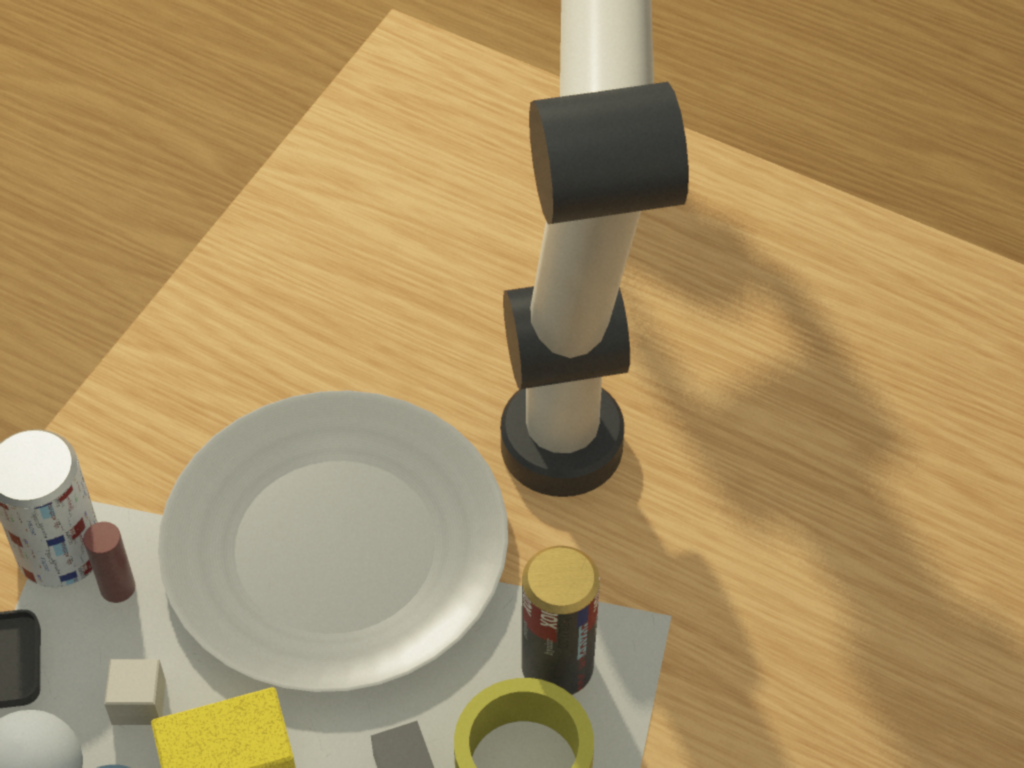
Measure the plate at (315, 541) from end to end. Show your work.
Real size ≈ 26.1 cm
Edges: (159, 541), (507, 541)
Apparent size = 507 - 159 = 348 px
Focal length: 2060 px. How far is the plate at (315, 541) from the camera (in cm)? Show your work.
Depth = focal length · real size / apparent size = 2060 · 26.1 / 348 = 154.5 cm
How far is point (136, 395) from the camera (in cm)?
164.6
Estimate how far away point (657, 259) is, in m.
1.726
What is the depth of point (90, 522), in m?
1.515
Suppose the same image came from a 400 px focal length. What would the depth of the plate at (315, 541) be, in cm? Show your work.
Depth = focal length · real size / apparent size = 400 · 26.1 / 348 = 30.0 cm
